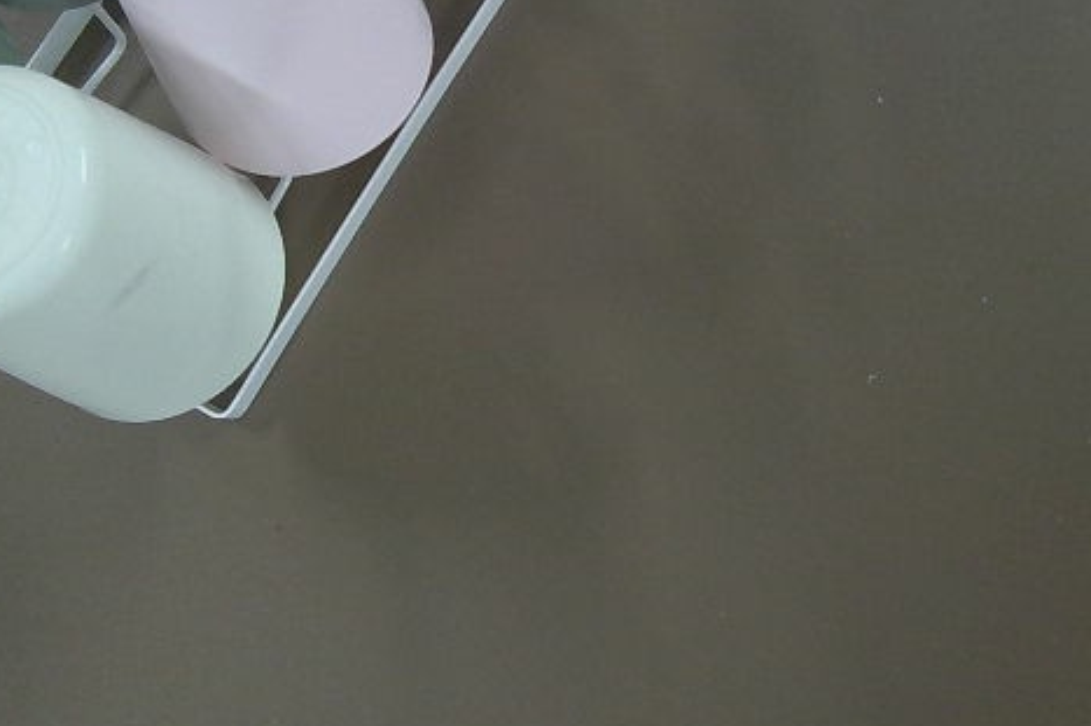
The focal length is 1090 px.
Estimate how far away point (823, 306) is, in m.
0.365
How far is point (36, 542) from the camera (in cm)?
36.8
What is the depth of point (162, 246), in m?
0.240
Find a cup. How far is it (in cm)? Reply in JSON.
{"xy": [29, 222], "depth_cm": 21.7}
